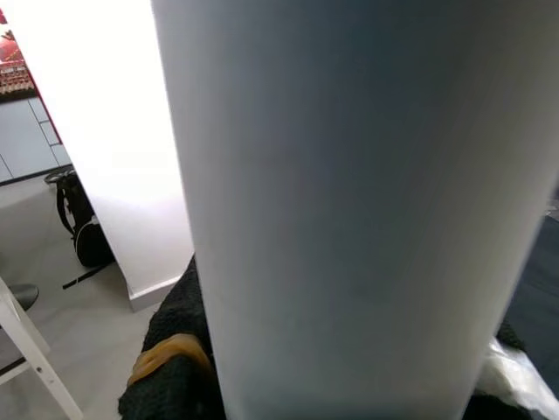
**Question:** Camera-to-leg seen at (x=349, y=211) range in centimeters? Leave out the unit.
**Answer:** 4.9

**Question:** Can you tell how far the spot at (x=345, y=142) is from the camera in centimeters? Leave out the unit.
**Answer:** 4.6

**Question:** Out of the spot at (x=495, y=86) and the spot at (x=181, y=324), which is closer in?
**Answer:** spot at (x=495, y=86)

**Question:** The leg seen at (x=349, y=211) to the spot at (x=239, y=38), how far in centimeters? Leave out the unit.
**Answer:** 2.7

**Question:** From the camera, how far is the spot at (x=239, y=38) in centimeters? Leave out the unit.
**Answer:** 4.5

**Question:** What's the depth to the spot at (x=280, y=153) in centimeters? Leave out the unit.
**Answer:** 4.8

